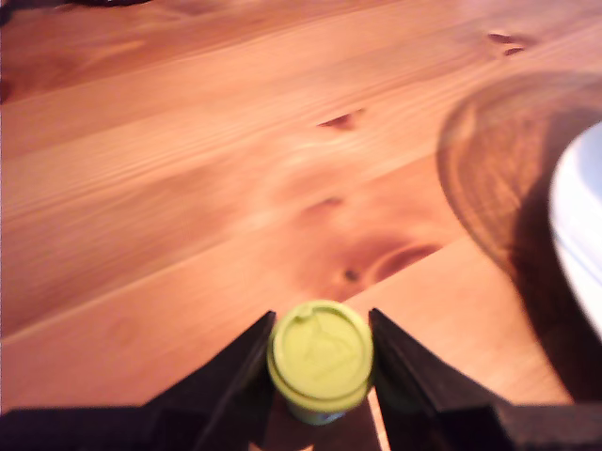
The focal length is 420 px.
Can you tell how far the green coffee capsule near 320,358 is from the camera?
11 centimetres

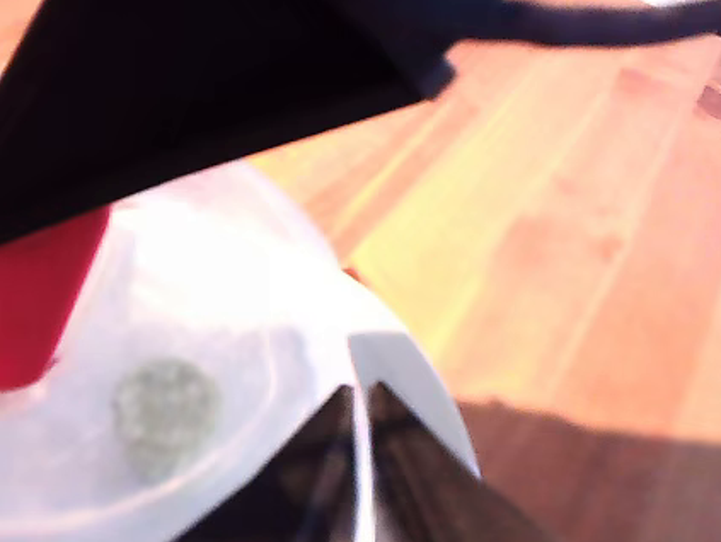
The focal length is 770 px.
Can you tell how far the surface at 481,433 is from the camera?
28 centimetres

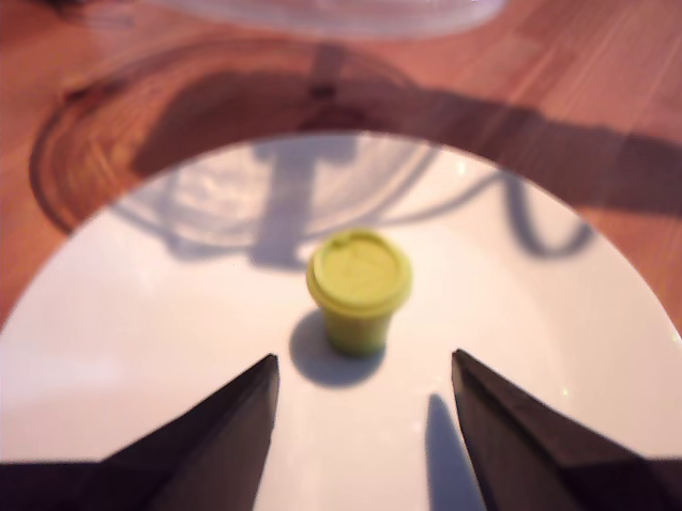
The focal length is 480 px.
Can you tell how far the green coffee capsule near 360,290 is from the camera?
13 centimetres

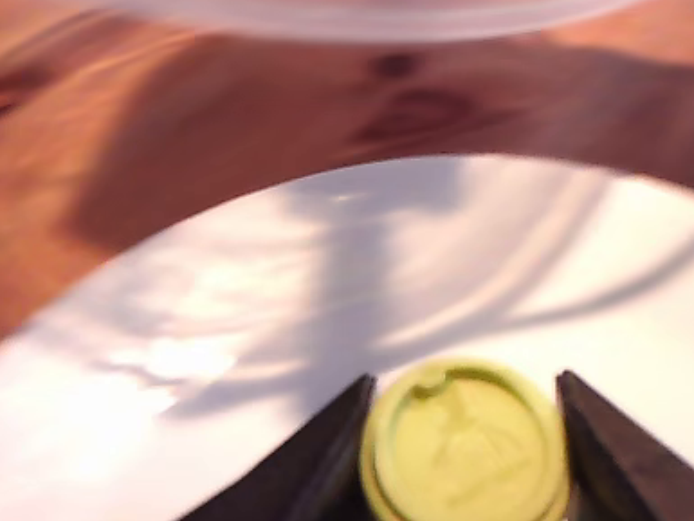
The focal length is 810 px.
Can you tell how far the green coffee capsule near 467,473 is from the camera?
11 centimetres

